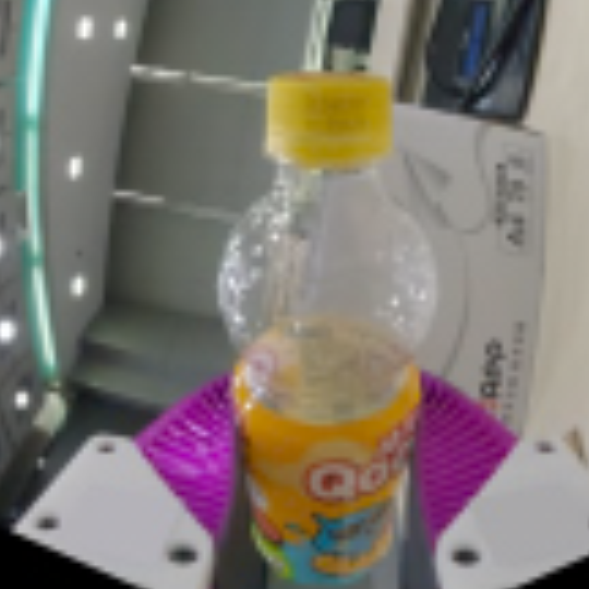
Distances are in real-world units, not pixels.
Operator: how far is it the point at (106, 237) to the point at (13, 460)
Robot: 2.76 meters
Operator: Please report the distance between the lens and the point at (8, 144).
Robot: 2.80 meters
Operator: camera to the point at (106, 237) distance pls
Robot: 5.12 meters
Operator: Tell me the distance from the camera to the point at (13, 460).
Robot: 3.51 meters
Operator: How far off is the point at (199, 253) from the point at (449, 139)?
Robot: 5.07 meters
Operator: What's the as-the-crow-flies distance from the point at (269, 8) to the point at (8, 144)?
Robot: 3.17 meters
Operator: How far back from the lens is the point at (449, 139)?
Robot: 0.42 meters
